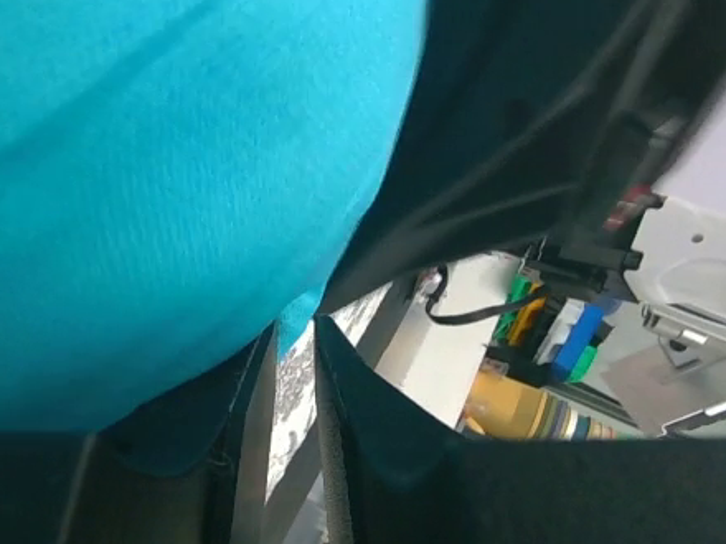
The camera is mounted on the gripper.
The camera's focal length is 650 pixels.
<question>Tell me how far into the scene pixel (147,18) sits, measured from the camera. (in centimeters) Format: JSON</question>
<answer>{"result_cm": 7.2}</answer>
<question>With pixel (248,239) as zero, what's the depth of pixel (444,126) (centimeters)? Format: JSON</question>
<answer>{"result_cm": 5.4}</answer>
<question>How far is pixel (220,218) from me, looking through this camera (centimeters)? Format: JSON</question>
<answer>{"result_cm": 9.4}</answer>
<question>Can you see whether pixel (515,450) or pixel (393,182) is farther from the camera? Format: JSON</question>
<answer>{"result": "pixel (393,182)"}</answer>
